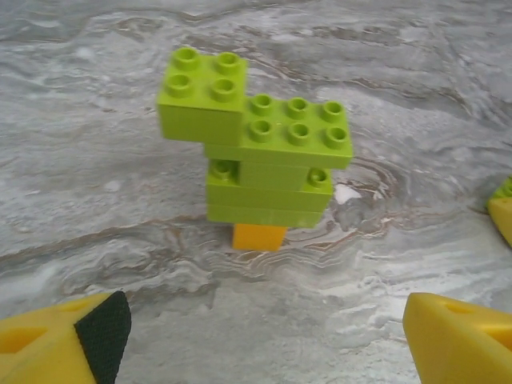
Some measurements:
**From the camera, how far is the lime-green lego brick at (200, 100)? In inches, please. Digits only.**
4.5

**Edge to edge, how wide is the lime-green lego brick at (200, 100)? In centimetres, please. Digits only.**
3.1

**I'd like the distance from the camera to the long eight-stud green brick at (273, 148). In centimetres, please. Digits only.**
13.0

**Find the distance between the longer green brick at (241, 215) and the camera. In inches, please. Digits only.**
6.9

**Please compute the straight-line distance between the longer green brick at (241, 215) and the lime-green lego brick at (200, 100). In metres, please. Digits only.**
0.077

